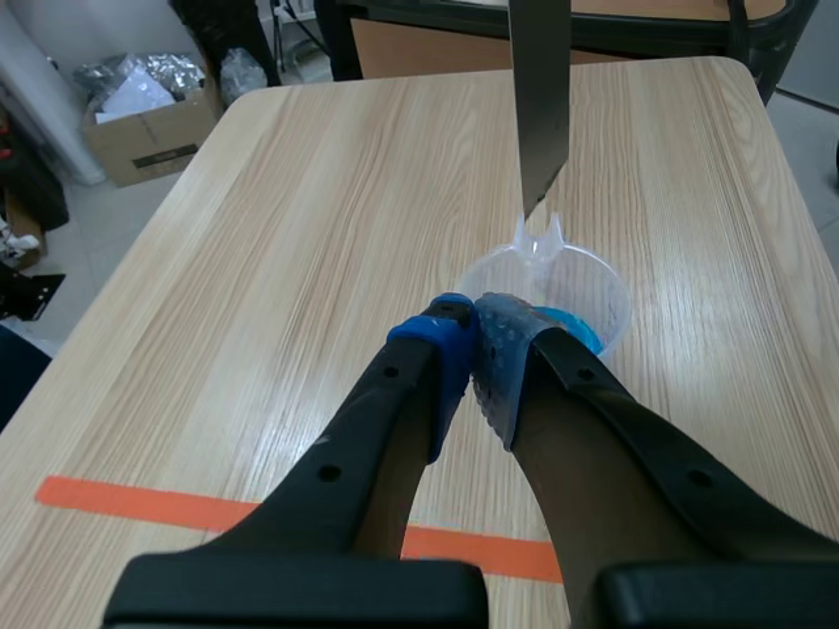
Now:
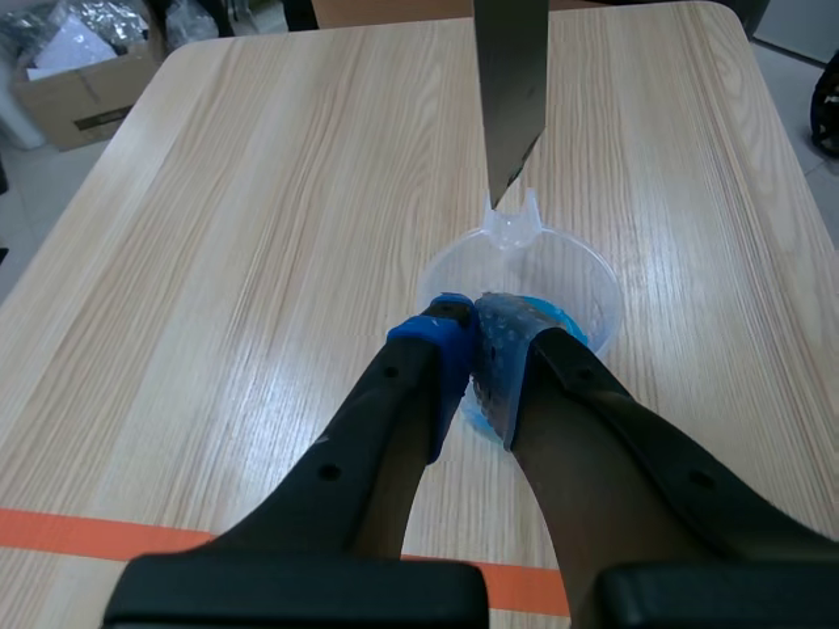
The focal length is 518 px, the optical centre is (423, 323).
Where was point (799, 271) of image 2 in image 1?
[801, 293]
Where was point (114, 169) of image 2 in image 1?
[185, 197]
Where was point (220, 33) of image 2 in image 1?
[269, 82]
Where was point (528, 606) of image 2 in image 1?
[547, 575]
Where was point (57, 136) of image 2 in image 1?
[115, 174]
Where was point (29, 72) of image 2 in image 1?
[97, 116]
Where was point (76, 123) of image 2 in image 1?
[134, 162]
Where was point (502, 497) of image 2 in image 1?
[526, 481]
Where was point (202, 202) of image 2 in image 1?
[262, 226]
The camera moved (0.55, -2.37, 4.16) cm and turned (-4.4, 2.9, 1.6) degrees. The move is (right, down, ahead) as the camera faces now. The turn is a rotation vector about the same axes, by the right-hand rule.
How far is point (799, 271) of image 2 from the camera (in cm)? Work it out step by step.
Match in image 1: (801, 293)
Lens distortion: small
Without the rotation = (801, 293) rotated by (4.4, -2.9, -1.6) degrees = (764, 245)
Shift in x = 764 - 799 = -35 px
Pixels from centre = 764 - 423 = 341 px
Depth = (focal length * move right - pixels from centre * move ahead) / shift = (518 * 0.55 - 341 * 4.16) / (-35) = (284.9 - 1418.56) / (-35) = -1133.66 / (-35) = 32.4 cm
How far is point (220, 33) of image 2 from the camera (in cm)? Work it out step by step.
Match in image 1: (269, 82)
Lens distortion: small
Without the rotation = (269, 82) rotated by (4.4, -2.9, -1.6) degrees = (225, 32)
Shift in x = 225 - 220 = 5 px, too small to triangulate
Estimated depth: about 205.8 cm
